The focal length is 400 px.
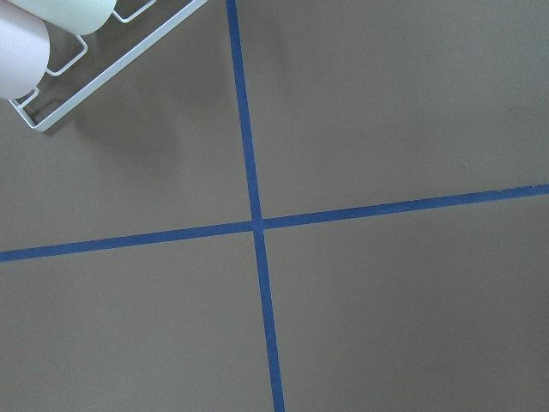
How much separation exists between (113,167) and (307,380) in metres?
0.28

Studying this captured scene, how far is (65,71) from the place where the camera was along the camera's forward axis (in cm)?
40.2

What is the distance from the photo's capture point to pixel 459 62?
0.39 m

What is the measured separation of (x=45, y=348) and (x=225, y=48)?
0.34 metres

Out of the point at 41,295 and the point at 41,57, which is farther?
the point at 41,295

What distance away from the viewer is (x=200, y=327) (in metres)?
0.38

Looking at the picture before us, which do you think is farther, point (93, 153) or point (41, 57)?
point (93, 153)

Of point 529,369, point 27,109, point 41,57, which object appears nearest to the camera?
point 41,57

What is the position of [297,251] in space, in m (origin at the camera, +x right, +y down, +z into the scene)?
(0.021, 0.041, 0.384)

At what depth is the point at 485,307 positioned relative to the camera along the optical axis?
1.231 feet

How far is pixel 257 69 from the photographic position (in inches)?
15.62

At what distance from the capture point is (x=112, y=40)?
0.40 m

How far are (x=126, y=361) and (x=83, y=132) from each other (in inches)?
9.00

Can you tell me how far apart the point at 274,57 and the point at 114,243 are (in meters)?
0.24

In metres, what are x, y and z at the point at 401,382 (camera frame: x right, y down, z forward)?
(0.119, 0.163, 0.373)

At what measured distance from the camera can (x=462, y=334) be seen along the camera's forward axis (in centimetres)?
37.4

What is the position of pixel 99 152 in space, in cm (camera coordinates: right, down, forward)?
(-17.4, -5.6, 39.7)

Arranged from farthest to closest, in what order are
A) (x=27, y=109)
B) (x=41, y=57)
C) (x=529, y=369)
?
(x=27, y=109) → (x=529, y=369) → (x=41, y=57)

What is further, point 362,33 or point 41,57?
point 362,33

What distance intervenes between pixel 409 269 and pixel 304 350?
0.13 m

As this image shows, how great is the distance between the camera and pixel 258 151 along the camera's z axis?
39.2 centimetres

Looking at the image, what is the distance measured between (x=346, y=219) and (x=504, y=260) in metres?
0.15

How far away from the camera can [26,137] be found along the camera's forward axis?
1.312 feet
